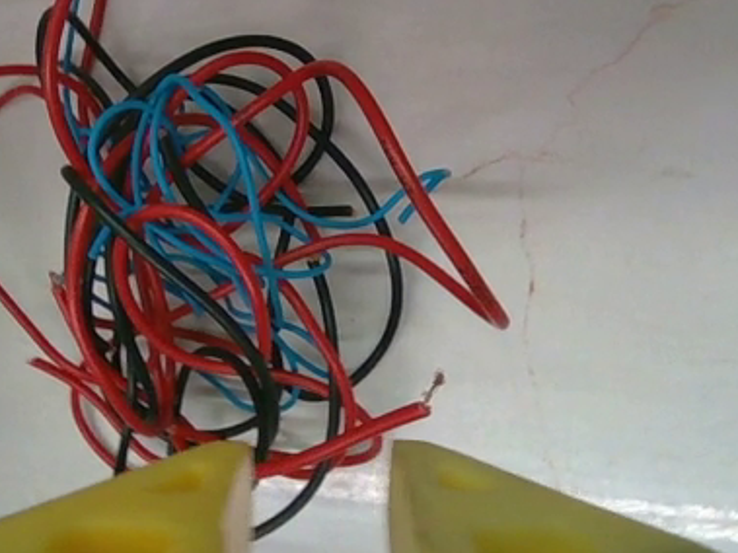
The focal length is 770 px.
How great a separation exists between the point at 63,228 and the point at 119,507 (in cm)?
19.3

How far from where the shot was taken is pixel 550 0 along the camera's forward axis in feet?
0.633

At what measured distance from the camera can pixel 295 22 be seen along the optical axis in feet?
0.696

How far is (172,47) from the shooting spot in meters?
0.224

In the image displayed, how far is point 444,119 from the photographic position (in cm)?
20.6

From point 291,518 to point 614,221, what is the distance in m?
0.124

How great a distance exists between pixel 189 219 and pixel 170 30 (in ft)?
0.242

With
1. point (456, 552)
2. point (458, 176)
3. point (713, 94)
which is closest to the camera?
point (456, 552)

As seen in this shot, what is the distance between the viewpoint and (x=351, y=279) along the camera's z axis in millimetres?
223

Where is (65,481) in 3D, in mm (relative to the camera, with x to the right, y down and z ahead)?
(-106, 72, 266)

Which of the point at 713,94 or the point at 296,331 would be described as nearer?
the point at 713,94

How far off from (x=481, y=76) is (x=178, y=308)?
109 millimetres

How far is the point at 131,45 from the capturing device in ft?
0.747

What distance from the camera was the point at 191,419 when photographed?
246mm

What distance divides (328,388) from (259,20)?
0.350ft

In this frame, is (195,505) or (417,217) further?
(417,217)

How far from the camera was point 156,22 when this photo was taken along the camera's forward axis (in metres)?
0.224

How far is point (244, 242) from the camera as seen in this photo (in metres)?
0.214

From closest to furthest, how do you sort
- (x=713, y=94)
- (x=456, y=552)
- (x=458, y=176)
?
(x=456, y=552)
(x=713, y=94)
(x=458, y=176)

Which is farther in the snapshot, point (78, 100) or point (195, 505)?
point (78, 100)

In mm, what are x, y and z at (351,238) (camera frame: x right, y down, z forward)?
(-5, -10, 200)

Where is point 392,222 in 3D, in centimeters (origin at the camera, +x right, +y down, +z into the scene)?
(0.6, -1.5, 21.6)
